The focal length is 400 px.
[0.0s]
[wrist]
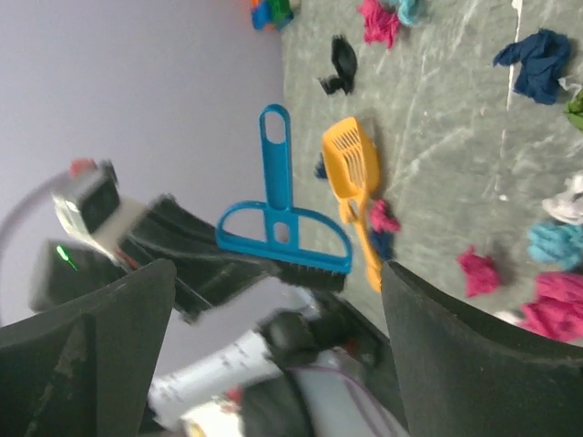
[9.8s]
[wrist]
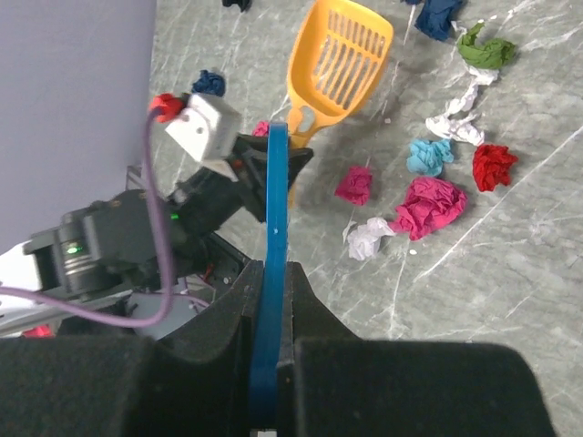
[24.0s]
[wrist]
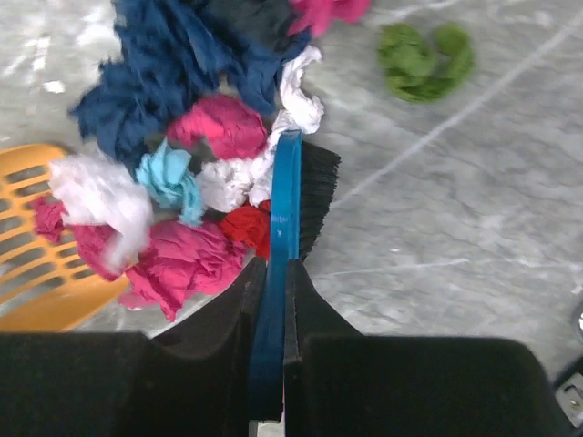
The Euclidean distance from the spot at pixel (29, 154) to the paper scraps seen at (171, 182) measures 74 millimeters.
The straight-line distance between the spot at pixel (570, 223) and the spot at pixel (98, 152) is 267 millimeters.
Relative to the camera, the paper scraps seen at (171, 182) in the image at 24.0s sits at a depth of 194 millimeters.
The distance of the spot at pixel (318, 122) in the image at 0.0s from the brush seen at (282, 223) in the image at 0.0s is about 423 millimeters.
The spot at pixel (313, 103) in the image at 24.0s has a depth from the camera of 188 millimeters.
